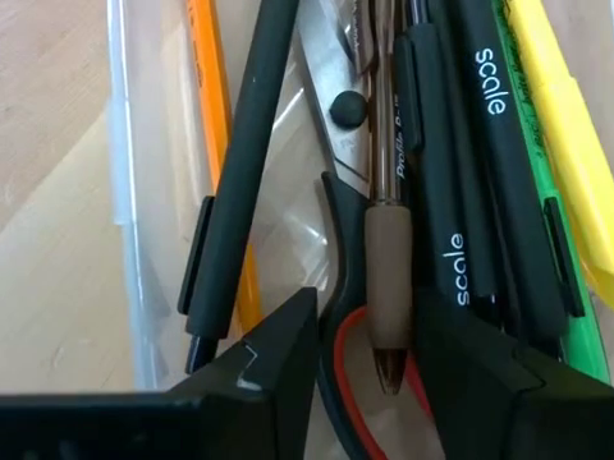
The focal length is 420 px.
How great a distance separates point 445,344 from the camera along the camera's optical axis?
0.080 m

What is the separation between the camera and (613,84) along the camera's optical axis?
0.136 metres

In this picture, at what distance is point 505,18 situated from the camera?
0.110m

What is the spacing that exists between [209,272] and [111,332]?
33 mm

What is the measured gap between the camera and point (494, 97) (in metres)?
0.100

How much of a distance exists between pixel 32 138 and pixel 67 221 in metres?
0.022

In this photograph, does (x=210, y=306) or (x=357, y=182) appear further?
(x=357, y=182)

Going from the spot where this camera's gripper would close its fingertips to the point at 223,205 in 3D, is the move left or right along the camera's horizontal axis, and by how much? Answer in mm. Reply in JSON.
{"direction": "left", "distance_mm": 34}

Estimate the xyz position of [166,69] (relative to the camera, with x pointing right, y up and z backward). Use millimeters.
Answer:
(-37, 42, -111)

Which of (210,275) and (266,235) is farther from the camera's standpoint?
(266,235)

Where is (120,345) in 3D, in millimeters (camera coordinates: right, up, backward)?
(-46, -28, -103)

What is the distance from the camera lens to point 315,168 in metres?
0.116

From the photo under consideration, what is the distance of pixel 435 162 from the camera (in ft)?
0.338

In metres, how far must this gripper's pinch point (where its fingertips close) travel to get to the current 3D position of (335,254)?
0.016

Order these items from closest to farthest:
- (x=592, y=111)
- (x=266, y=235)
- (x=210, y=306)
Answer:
(x=210, y=306), (x=266, y=235), (x=592, y=111)

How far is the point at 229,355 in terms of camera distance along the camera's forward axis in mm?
70

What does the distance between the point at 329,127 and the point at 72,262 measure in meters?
0.074

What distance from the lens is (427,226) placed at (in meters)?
0.104

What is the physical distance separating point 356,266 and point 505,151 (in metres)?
0.046

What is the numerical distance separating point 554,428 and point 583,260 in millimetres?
67

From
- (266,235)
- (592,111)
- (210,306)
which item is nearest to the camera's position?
(210,306)

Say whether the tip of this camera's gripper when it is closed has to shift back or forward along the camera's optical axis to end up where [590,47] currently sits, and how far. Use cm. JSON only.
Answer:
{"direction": "forward", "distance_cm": 2.6}

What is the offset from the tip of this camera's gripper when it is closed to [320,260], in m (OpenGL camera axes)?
(-0.012, 0.012, -0.005)

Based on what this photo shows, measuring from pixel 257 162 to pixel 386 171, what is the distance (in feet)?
0.110

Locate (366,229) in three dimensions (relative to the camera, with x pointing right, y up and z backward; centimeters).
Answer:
(1.5, 0.0, -10.5)

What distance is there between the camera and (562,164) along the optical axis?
9.9 cm
